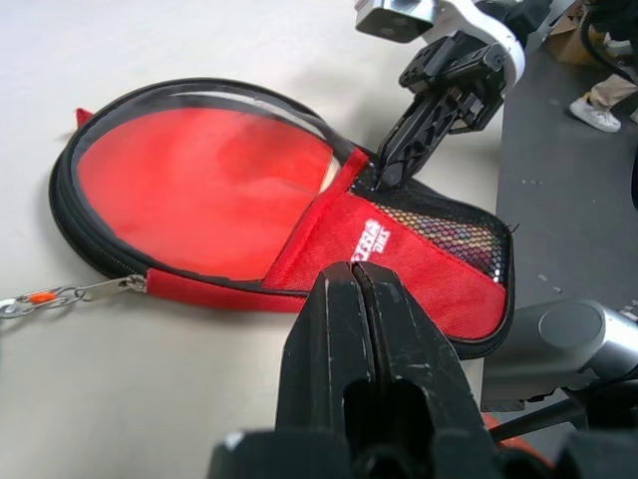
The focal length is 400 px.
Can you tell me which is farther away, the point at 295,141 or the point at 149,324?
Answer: the point at 295,141
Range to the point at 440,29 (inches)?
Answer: approx. 9.4 in
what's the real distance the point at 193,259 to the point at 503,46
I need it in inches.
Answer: approx. 8.1 in
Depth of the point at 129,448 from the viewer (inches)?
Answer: approx. 5.9 in
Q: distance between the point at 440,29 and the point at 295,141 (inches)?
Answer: approx. 4.5 in
